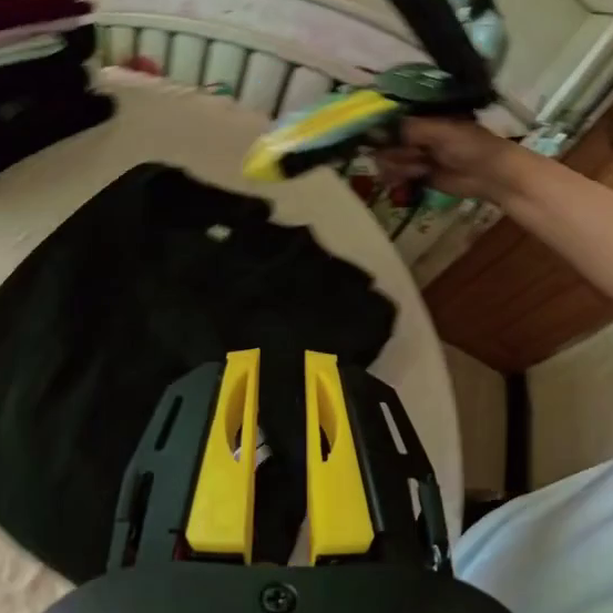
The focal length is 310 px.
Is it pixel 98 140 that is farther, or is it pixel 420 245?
pixel 420 245

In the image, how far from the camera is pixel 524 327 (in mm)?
1302

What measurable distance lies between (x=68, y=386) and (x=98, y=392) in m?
0.03

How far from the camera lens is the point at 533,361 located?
144.0cm

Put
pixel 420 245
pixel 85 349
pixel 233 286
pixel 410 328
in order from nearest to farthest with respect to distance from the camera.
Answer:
pixel 85 349
pixel 233 286
pixel 410 328
pixel 420 245

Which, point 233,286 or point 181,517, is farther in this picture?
point 233,286

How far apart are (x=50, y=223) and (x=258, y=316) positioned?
25.8 cm

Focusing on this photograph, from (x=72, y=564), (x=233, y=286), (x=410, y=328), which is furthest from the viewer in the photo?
(x=410, y=328)

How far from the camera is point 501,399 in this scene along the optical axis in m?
1.53

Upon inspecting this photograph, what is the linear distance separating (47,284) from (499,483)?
1.84 metres

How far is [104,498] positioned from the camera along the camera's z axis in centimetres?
16.0

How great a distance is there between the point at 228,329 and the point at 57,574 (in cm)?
24.7

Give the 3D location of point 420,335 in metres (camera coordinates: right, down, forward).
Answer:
(0.145, 0.033, 0.381)

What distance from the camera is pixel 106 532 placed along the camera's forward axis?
14.8 cm

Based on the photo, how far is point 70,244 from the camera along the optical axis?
246 mm

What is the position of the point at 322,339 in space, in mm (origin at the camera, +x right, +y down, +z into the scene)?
(14, 29, 281)

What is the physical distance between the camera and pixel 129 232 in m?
0.28

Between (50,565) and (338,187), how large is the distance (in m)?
0.56

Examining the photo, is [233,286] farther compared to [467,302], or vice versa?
[467,302]

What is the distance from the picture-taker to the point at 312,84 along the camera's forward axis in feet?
2.48

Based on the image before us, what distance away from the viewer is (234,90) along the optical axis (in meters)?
0.78

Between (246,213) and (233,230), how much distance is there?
29mm

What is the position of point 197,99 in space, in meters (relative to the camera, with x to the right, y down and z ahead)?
(-0.193, -0.400, 0.504)
